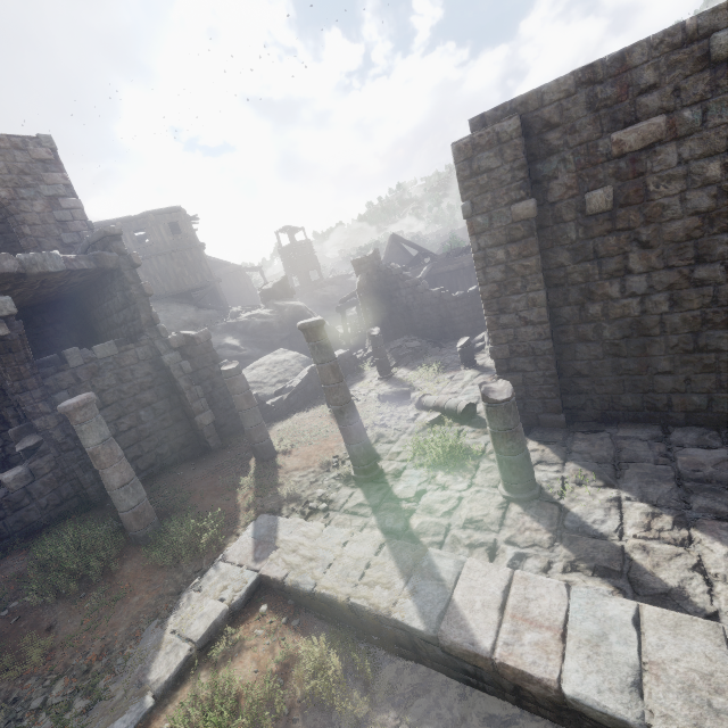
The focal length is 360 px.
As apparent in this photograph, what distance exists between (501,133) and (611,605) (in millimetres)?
7525

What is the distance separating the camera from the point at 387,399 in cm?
1308

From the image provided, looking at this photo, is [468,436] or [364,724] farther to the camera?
[468,436]

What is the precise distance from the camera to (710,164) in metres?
5.87

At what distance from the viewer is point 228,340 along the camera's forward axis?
22.5 metres

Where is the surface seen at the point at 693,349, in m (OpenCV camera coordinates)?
(6.17, -0.27, 6.82)

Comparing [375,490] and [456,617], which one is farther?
[375,490]

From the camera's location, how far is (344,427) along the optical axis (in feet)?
27.0

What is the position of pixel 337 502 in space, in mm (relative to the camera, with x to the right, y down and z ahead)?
(-596, 3082, 8117)

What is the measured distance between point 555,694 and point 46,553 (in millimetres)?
9257

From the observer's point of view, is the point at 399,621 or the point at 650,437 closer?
the point at 399,621

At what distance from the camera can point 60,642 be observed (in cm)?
598

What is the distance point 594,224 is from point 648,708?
276 inches

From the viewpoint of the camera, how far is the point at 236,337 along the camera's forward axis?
23.3 m

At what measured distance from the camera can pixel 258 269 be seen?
5341 cm

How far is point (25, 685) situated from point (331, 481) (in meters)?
5.80

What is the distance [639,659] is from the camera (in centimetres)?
360

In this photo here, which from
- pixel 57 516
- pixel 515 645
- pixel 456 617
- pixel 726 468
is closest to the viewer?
pixel 515 645

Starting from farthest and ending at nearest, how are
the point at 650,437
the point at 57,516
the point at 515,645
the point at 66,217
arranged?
the point at 66,217, the point at 57,516, the point at 650,437, the point at 515,645

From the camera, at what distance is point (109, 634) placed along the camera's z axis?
5.97 metres

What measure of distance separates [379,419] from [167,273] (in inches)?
921

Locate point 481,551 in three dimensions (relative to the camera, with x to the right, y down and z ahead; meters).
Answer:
(1.86, 2.95, 5.75)

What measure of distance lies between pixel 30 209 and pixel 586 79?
1652 cm
